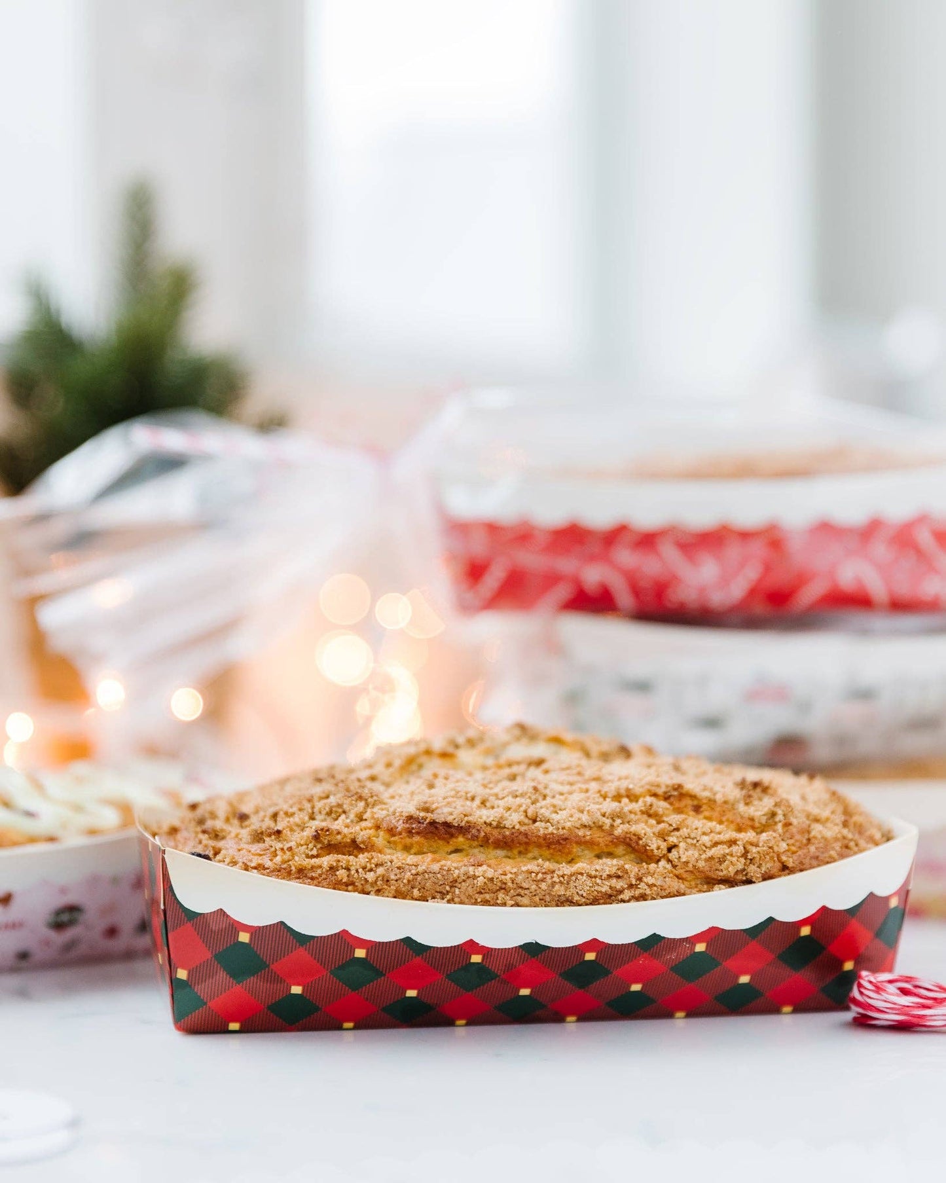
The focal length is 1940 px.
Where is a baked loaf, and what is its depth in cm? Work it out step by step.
Location: (530, 825)
Opposite edges: (163, 831), (878, 825)
Size in pixels = sqrt((878 - 163)^2 + (831 - 825)^2) = 715 px
True size: about 20.7 cm
Distance from the camera = focal length * true size / size in pixels = 1940 * 20.7 / 715 = 56.2 cm
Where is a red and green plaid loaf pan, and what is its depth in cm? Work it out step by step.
Location: (514, 952)
Opposite edges: (160, 958), (899, 935)
Size in pixels = sqrt((899 - 160)^2 + (958 - 935)^2) = 739 px
True size: about 21.0 cm
Distance from the camera = focal length * true size / size in pixels = 1940 * 21.0 / 739 = 55.1 cm
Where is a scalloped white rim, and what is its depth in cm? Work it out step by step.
Location: (536, 919)
Opposite edges: (181, 901), (909, 872)
Size in pixels = sqrt((909 - 181)^2 + (901 - 872)^2) = 729 px
True size: about 20.4 cm
Distance from the camera = focal length * true size / size in pixels = 1940 * 20.4 / 729 = 54.3 cm
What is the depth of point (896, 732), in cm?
72.4
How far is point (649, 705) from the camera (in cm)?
72.4
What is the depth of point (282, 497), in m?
0.79
